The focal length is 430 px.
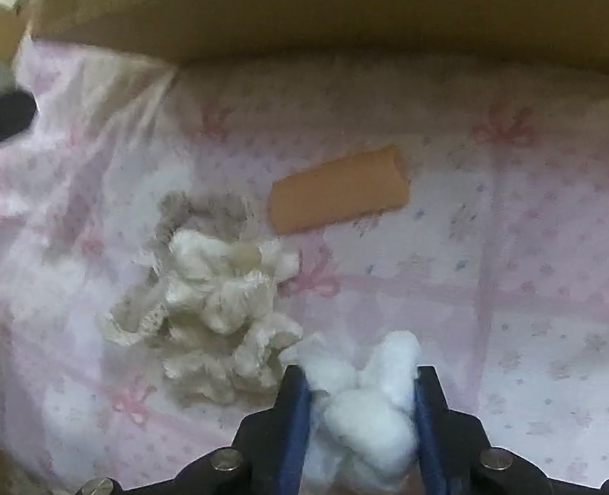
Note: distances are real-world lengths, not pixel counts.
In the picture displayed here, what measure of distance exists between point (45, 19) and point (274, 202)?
13.9 cm

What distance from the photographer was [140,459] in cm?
15.2

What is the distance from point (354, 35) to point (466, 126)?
56mm

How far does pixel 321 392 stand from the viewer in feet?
0.373

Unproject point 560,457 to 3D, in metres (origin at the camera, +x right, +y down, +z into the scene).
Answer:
(0.072, 0.061, 0.096)

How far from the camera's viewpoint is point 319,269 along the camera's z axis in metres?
0.158

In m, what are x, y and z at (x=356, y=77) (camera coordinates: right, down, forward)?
(0.020, -0.072, 0.170)

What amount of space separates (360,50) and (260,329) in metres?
0.124

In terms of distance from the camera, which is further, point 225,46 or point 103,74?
point 103,74

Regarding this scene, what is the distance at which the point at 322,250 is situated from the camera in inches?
6.25

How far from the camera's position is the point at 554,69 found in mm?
134

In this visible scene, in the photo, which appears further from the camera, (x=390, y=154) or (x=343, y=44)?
(x=343, y=44)

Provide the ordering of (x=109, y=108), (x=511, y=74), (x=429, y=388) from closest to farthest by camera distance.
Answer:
(x=429, y=388) → (x=511, y=74) → (x=109, y=108)

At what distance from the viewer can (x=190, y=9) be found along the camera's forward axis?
12.7cm

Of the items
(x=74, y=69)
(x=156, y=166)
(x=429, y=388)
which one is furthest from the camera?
(x=74, y=69)

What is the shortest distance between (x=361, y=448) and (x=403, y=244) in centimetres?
7.3

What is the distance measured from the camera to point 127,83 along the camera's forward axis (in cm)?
22.9

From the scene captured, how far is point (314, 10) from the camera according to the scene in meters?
0.126

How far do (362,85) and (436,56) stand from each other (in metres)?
0.033

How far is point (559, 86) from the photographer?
0.132m

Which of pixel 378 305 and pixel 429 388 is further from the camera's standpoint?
pixel 378 305

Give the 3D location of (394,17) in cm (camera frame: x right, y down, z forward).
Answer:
(2.7, -7.6, 12.4)

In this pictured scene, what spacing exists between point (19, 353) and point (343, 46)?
23.8cm
